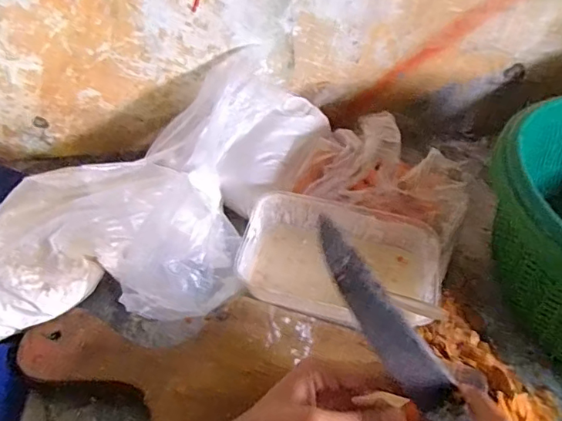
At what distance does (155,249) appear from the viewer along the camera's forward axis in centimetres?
39.7

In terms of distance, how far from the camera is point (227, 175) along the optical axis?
538 mm

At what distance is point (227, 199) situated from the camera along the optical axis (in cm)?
53.7

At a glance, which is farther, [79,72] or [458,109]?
[458,109]

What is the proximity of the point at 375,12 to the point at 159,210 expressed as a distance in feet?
1.138

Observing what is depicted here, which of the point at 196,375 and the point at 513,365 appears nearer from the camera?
the point at 196,375

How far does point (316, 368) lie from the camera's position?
342 mm

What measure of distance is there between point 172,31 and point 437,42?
1.015 feet

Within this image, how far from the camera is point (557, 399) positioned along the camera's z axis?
439mm

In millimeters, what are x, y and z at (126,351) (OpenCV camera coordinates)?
(-120, 110, 412)

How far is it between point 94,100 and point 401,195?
0.344 metres

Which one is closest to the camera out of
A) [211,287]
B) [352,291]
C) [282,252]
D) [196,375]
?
[352,291]

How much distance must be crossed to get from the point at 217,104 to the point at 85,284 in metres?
0.217

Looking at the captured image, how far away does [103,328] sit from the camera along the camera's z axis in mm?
425

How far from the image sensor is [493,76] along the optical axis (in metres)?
0.675

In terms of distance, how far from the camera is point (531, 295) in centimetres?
43.3

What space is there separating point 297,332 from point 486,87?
1.454 ft

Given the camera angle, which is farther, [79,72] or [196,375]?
[79,72]

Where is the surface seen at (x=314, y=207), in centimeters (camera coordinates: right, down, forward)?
(3.3, -0.3, 51.4)

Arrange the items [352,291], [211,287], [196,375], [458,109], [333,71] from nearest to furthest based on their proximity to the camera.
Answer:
[352,291]
[196,375]
[211,287]
[333,71]
[458,109]

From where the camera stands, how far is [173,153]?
53.9cm

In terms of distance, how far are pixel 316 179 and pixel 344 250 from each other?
0.221 m

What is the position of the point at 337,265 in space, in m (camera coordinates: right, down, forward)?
(0.033, 0.033, 0.311)
